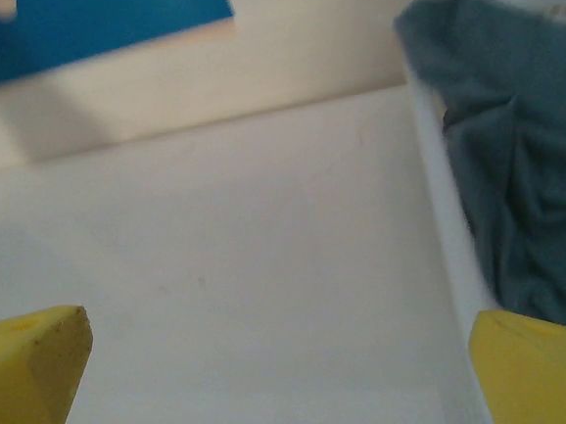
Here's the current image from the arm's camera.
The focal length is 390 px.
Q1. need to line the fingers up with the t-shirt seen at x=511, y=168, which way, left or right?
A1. Right, judging by the image.

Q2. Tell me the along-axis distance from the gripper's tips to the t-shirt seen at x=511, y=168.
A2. That'd be 169mm.

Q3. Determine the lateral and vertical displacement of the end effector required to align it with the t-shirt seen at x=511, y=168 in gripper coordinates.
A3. Move 157mm to the right and 31mm down.

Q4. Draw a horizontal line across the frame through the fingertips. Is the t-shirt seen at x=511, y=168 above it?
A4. Yes.

